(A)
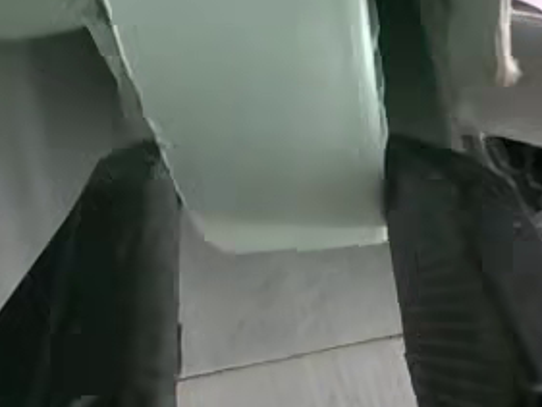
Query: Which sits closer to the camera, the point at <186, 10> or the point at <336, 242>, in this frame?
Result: The point at <186, 10>
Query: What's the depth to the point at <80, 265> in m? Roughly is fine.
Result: 0.07 m
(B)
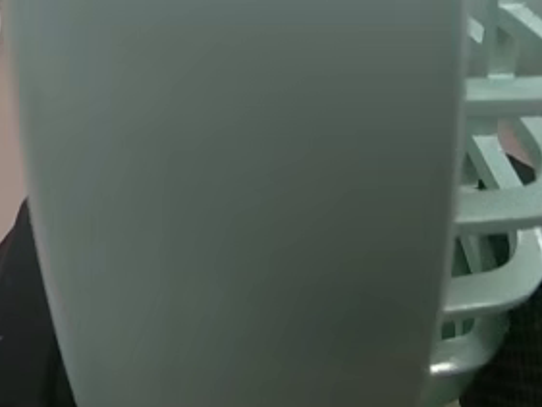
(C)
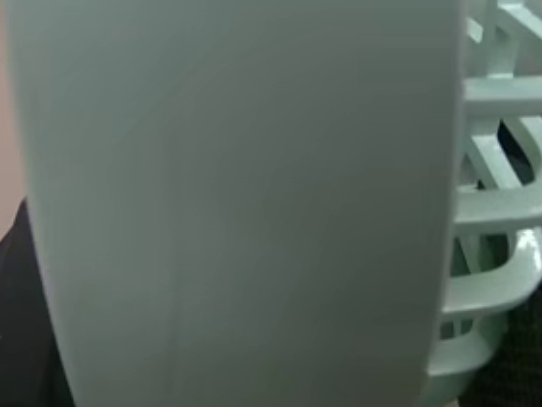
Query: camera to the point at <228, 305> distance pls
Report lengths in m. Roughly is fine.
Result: 0.06 m
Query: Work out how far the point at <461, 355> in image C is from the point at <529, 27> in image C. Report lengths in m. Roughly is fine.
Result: 0.03 m
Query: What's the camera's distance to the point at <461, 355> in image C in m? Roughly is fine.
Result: 0.07 m
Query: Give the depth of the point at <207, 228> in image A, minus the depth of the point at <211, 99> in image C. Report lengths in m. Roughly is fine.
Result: 0.04 m
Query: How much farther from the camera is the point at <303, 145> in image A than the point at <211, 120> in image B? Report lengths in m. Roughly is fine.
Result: 0.03 m
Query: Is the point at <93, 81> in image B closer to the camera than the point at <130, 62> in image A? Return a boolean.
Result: True
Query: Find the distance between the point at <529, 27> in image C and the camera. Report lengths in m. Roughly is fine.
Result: 0.07 m
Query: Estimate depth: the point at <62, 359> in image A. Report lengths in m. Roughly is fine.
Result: 0.06 m
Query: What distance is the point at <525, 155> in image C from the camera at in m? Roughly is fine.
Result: 0.07 m
